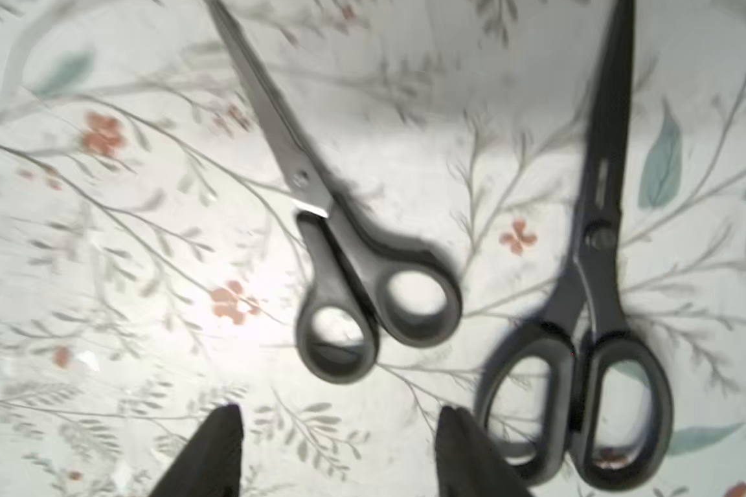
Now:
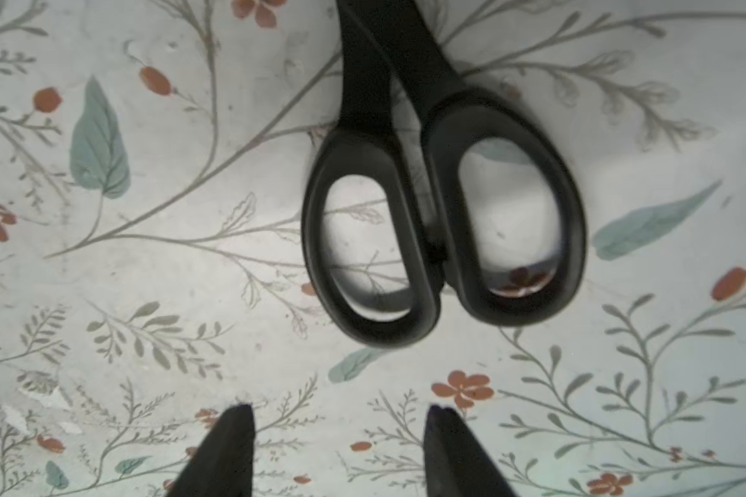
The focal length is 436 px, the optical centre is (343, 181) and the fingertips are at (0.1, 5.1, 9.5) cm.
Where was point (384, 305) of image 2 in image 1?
[508, 451]
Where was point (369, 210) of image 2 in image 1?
[525, 379]
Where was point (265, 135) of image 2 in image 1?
[481, 312]
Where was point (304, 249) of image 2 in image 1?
[479, 395]
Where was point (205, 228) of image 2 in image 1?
[403, 360]
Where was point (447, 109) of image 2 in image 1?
[616, 337]
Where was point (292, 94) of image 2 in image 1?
[510, 293]
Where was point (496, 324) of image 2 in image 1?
[588, 485]
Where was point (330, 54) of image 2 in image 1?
[545, 279]
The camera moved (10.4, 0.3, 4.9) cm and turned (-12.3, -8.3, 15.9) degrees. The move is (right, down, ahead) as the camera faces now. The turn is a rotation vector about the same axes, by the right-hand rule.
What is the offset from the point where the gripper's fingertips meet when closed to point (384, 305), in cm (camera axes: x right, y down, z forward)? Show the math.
In image 1: (508, 451)
Lens distortion: small
Without the rotation = (508, 451) rotated by (12.3, 8.3, -15.9) degrees = (621, 290)
Parallax in x = 621 - 384 = 237 px
Pixels from centre = 621 - 343 = 278 px
Depth = (focal length · move right - pixels from centre · move ahead) / parallax = (436 · 10.4 - 278 · 4.9) / 237 = (4534.4 - 1362.2) / 237 = 3172.2 / 237 = 13.4 cm
Right of the camera ≈ 1.2 cm
Down from the camera ≈ 3.6 cm
Offset = (right, down, depth) - fingertips = (1.2, 3.6, 13.4) - (0.1, 5.1, 9.5) = (1.1, -1.5, 3.9) cm
If I closed now, would that point be between the fingertips? no
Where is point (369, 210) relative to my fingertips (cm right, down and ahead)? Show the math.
In image 1: (525, 379)
Lens distortion: small
Without the rotation = (525, 379) rotated by (12.3, 8.3, -15.9) degrees = (627, 221)
Parallax in x = 627 - 369 = 258 px
Pixels from centre = 627 - 343 = 284 px
Depth = (focal length · move right - pixels from centre · move ahead) / parallax = (436 · 10.4 - 284 · 4.9) / 258 = (4534.4 - 1391.6) / 258 = 3142.8 / 258 = 12.2 cm
Right of the camera = (x - centre x) · depth / focal length = (369 - 343) · 12.2 / 436 = 0.7 cm
Down from the camera = (y - centre y) · depth / focal length = (210 - 181) · 12.2 / 436 = 0.8 cm
Offset = (right, down, depth) - fingertips = (0.7, 0.8, 12.2) - (0.1, 5.1, 9.5) = (0.6, -4.3, 2.7) cm
If I closed now, would that point be between the fingertips? no
